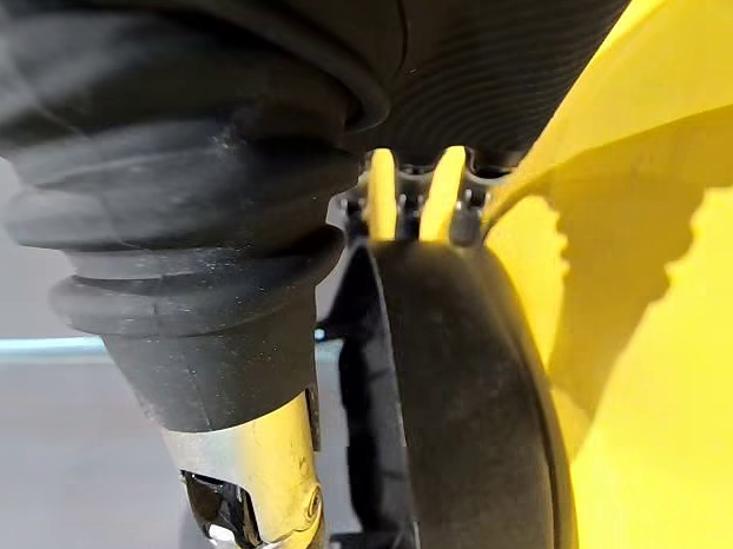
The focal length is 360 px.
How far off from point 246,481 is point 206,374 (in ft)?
0.103

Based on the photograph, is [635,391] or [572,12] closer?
[572,12]

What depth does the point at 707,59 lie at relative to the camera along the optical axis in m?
0.105

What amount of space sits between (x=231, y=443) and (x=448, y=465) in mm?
72

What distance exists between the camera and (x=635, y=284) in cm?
12.0

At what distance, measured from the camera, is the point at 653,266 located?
116mm

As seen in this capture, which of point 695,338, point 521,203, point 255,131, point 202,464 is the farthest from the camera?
point 521,203

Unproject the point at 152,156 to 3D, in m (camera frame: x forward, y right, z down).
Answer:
(0.045, -0.027, -0.015)

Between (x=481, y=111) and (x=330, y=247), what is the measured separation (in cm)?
5.2

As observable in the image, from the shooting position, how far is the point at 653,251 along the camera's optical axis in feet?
0.382

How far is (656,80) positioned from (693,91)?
13 mm

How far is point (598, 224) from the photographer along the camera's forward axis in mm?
133

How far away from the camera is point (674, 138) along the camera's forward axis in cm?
11.4

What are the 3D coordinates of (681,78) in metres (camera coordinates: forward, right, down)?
(0.112, 0.096, -0.060)

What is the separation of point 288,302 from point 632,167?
0.417ft

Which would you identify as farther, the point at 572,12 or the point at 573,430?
the point at 573,430

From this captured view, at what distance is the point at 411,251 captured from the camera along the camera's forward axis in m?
0.151

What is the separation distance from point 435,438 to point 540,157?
12.1 centimetres

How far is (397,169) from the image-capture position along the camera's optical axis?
5.75 inches

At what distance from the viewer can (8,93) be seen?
0.125 ft

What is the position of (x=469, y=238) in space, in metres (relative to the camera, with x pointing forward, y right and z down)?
(0.159, 0.045, -0.016)

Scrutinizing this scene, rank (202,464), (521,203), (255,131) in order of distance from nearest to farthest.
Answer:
(255,131), (202,464), (521,203)

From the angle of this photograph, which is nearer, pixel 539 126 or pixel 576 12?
pixel 576 12
